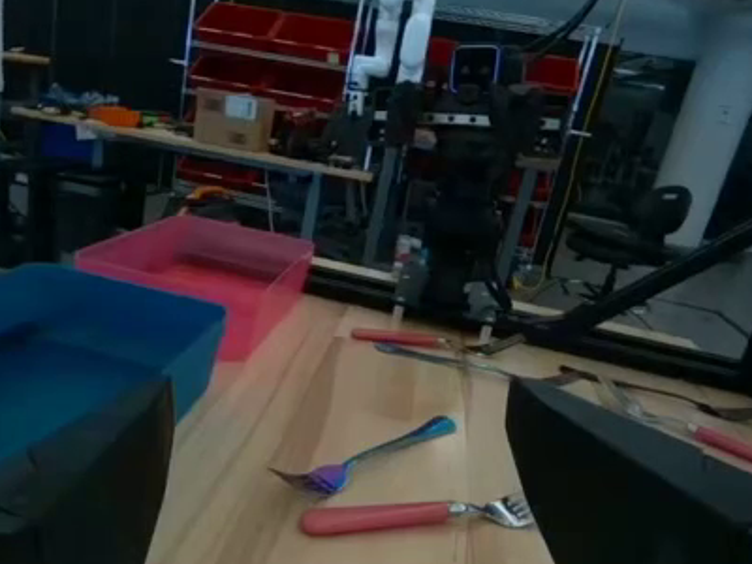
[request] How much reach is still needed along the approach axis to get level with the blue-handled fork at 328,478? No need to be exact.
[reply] roughly 0.24m
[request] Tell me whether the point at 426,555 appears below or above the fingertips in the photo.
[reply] below
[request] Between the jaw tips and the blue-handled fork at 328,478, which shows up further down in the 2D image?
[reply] the blue-handled fork at 328,478
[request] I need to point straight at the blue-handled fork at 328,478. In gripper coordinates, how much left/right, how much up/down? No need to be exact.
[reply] right: 0.01m, down: 0.19m
